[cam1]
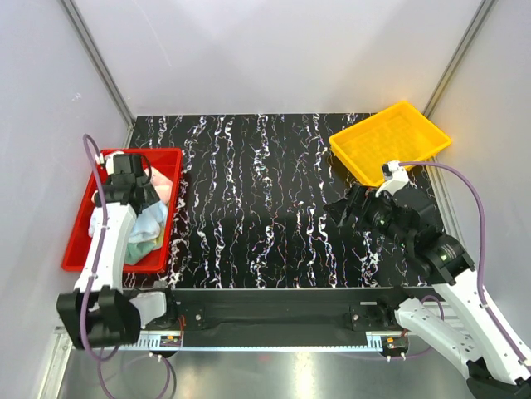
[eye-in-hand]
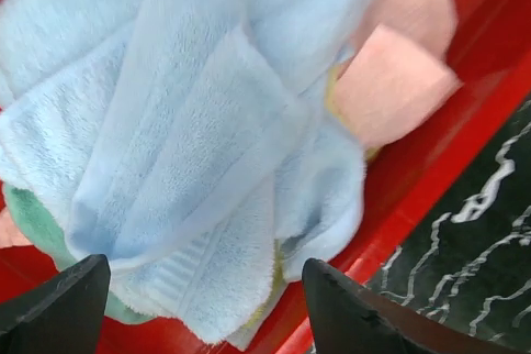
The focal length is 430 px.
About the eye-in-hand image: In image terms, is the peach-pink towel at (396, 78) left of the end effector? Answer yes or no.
No

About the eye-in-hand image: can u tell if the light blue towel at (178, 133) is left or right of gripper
Left

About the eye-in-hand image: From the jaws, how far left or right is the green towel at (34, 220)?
107 millimeters left

